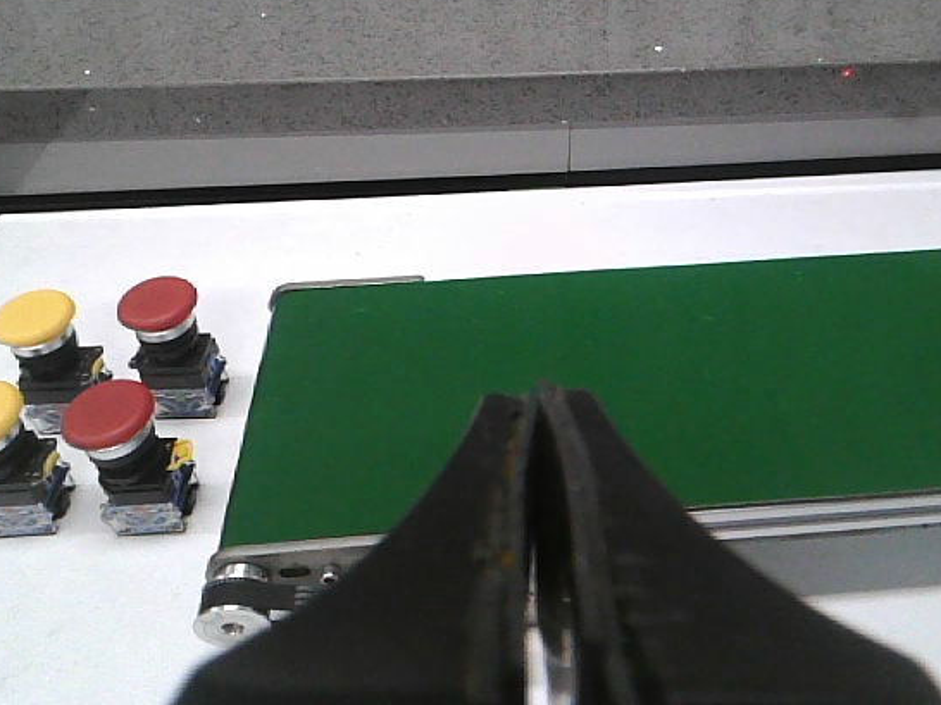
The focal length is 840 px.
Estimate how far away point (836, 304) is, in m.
0.428
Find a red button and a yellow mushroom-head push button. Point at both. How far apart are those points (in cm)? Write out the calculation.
Red button: at (159, 304), depth ≈ 42.3 cm
Yellow mushroom-head push button: at (33, 324), depth ≈ 41.1 cm
Gap across the image ≈ 5.6 cm
Depth gap = 42.3 - 41.1 = 1.2 cm
Distance = √(gap across the image² + depth gap²) = √(5.6² + 1.2²) = 5.7 cm
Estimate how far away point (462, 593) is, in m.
0.068
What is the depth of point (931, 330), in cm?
41.3
